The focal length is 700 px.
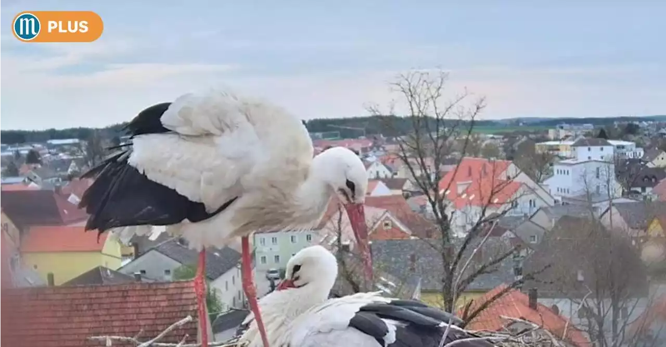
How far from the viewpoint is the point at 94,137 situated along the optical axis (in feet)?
5.13

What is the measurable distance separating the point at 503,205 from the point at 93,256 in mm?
2071

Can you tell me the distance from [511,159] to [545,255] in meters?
0.58

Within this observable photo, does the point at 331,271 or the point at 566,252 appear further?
the point at 566,252

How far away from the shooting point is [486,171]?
319cm

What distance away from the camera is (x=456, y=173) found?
3.26 m

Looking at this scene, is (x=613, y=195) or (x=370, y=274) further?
(x=613, y=195)

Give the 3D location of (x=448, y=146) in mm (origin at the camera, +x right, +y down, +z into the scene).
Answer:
(524, -124, 3191)

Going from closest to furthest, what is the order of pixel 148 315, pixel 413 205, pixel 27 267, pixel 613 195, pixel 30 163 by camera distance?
pixel 27 267
pixel 30 163
pixel 148 315
pixel 613 195
pixel 413 205

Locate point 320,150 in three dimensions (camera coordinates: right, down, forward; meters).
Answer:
(-0.03, -0.05, 1.51)

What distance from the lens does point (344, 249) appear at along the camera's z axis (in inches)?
92.3

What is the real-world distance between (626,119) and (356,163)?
1.30 m

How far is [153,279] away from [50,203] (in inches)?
39.6

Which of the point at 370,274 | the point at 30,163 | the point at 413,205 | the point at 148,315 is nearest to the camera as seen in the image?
the point at 30,163

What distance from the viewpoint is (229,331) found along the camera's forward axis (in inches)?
83.4

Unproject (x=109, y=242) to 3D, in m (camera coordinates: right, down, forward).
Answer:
(-0.54, 0.17, 1.71)

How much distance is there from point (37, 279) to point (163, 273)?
1673mm

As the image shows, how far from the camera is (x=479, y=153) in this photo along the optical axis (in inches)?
129

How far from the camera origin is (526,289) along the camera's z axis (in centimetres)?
289

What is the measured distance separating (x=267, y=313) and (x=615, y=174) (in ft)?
4.59

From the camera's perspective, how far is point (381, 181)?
107 inches

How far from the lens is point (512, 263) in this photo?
3.12 metres

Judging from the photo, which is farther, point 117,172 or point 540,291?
point 540,291
